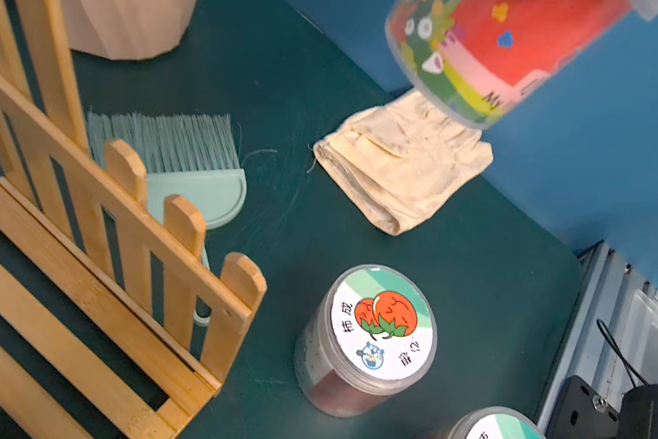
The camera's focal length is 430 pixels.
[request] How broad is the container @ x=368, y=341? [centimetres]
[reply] 7.7cm
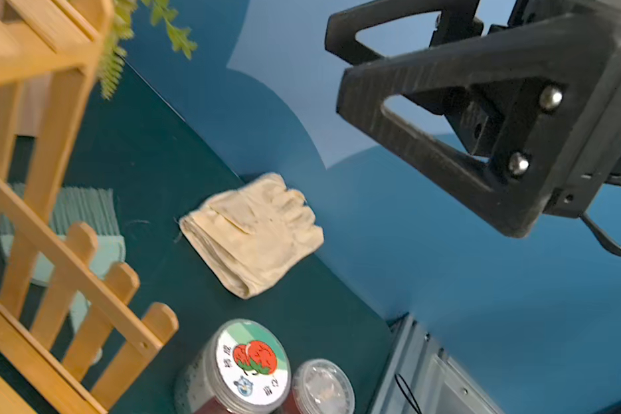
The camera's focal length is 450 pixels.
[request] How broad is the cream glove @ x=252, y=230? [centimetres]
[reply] 12.9cm
